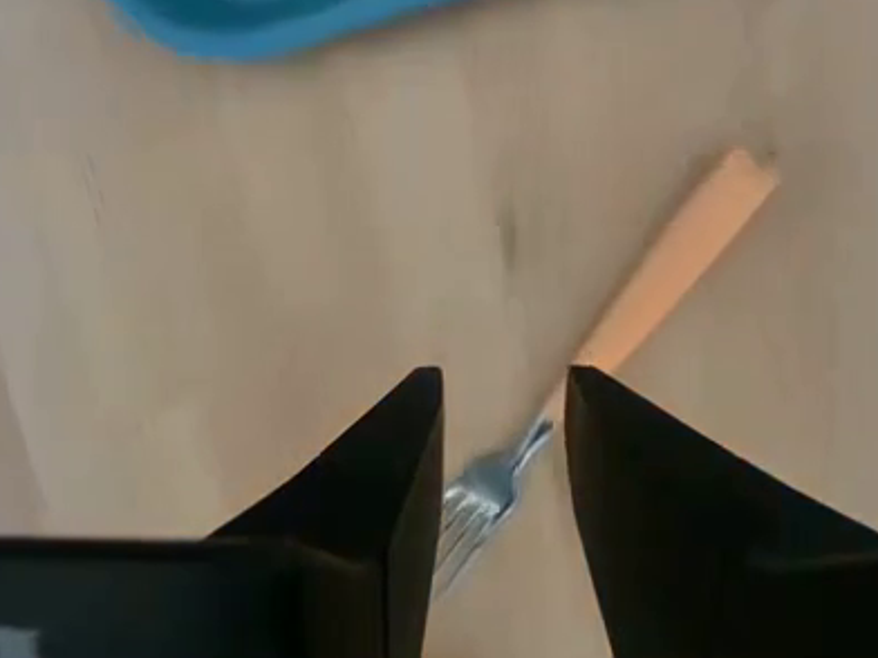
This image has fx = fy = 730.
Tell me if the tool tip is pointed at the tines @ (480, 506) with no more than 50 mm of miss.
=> nope
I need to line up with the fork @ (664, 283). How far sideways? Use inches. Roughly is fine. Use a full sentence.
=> Relative to the jaws, the side-to-side position of the fork @ (664, 283) is 3 in right.
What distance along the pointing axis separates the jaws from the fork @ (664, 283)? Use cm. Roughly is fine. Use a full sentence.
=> The remaining forward travel before the fingers are even with the fork @ (664, 283) is 14 cm.
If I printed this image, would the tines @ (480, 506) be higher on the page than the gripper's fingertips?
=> Nope.
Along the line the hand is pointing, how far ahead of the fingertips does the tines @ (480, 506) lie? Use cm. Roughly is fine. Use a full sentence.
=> The forward offset of the tines @ (480, 506) from the gripper's fingertips along the approach axis is 13 cm.
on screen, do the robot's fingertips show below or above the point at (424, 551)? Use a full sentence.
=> In the image, the robot's fingertips are above the point at (424, 551).
